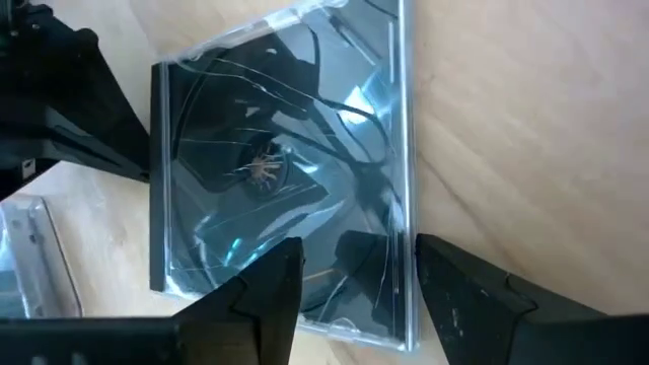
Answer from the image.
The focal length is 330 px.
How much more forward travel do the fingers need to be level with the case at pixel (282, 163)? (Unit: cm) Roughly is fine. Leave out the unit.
2
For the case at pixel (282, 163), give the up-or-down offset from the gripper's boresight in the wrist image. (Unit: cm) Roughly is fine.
up by 2
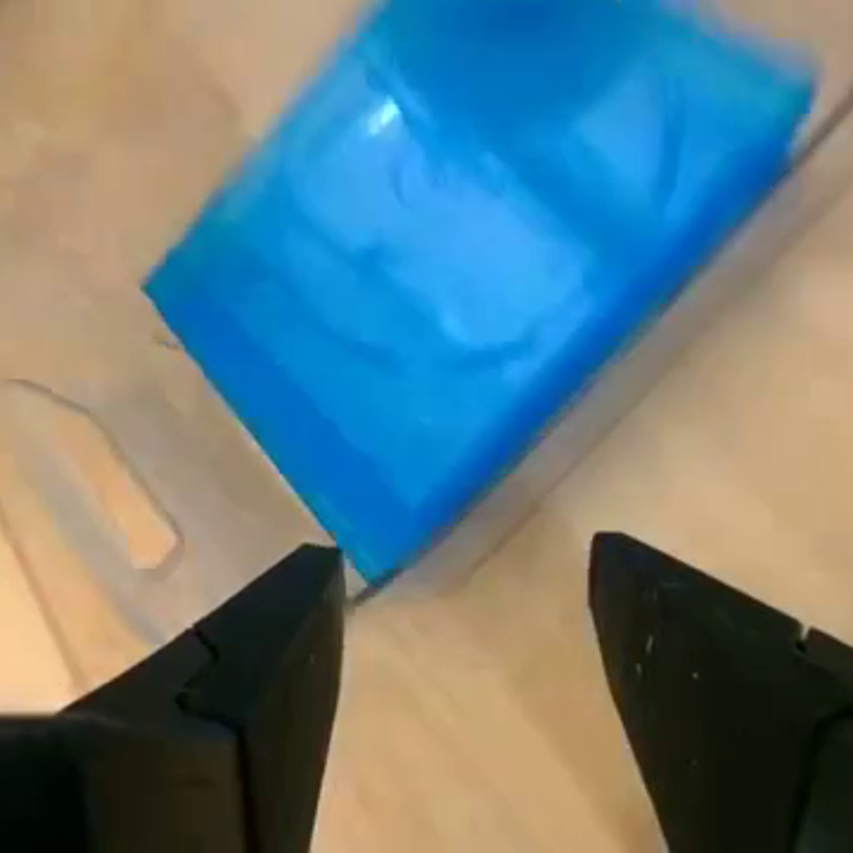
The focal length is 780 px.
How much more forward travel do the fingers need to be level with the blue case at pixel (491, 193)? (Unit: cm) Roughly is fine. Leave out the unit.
14
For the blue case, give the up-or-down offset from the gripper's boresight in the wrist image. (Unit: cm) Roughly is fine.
up by 4
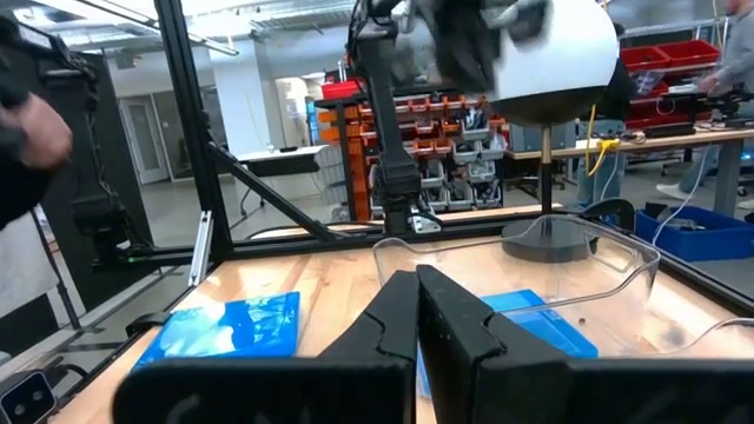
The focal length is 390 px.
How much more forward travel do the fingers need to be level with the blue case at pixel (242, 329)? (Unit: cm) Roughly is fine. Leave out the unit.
28
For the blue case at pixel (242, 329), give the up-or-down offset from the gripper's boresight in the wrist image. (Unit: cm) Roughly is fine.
down by 23
